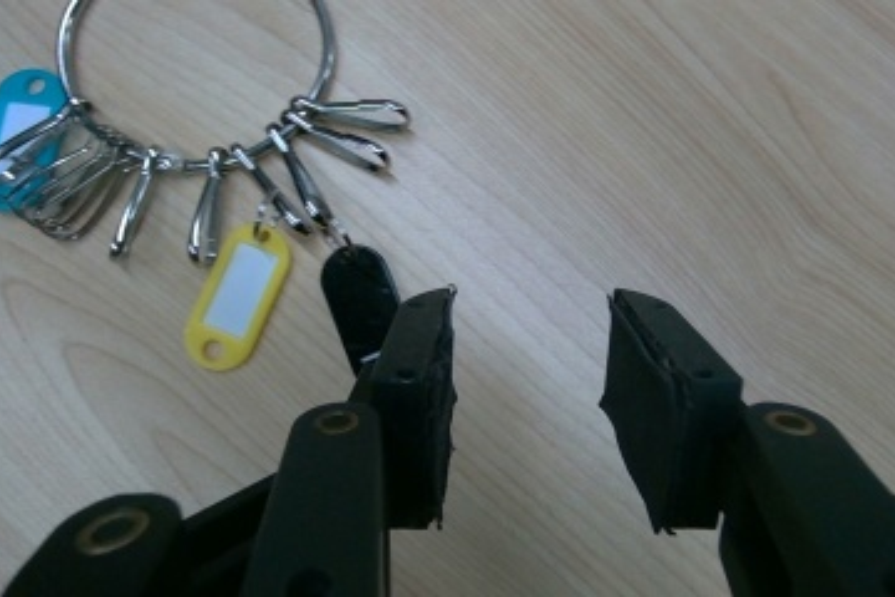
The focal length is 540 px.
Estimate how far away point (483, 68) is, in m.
0.182
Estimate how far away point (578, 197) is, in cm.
17.9
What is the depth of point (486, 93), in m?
0.181
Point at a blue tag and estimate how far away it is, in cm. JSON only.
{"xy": [31, 95], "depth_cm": 17.1}
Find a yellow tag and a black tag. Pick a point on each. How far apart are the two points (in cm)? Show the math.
Yellow tag: at (252, 267), depth ≈ 16.8 cm
Black tag: at (361, 292), depth ≈ 16.6 cm
Gap across the image ≈ 3.6 cm
Depth gap = 16.8 - 16.6 = 0.2 cm
Distance = √(gap across the image² + depth gap²) = √(3.6² + 0.2²) = 3.6 cm
